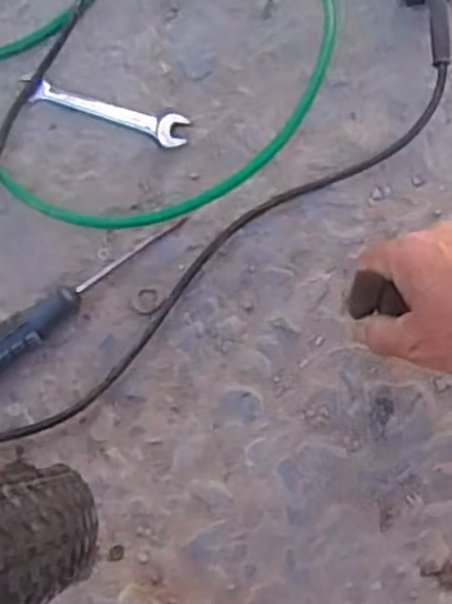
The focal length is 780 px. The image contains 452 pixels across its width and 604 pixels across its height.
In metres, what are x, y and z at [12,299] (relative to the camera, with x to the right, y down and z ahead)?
(-0.154, -0.002, 0.568)

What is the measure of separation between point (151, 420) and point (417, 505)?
0.607ft

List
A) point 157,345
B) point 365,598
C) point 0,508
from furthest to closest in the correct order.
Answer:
1. point 157,345
2. point 365,598
3. point 0,508

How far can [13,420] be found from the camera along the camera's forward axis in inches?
21.47

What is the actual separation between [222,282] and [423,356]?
0.18 metres

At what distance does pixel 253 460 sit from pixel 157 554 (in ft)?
0.28

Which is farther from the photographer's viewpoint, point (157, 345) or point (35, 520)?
point (157, 345)

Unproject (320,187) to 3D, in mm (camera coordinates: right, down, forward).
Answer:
(70, -86, 579)

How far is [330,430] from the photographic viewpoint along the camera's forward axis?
527mm

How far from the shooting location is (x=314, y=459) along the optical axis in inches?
20.58

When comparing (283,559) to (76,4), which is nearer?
(283,559)

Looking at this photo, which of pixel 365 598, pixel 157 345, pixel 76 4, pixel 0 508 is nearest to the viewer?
pixel 0 508

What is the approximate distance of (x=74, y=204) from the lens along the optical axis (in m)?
0.59

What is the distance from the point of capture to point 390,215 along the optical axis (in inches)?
22.35

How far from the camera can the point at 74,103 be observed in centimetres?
60.6

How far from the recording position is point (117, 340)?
56.0cm

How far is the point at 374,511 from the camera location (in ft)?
1.67

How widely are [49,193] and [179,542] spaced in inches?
10.54

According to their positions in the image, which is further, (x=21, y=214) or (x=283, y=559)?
(x=21, y=214)

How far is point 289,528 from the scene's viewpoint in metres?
0.51

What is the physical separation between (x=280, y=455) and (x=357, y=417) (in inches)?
2.28

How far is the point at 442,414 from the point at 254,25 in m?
0.34

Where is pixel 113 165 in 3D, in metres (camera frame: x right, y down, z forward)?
(-0.085, -0.104, 0.594)
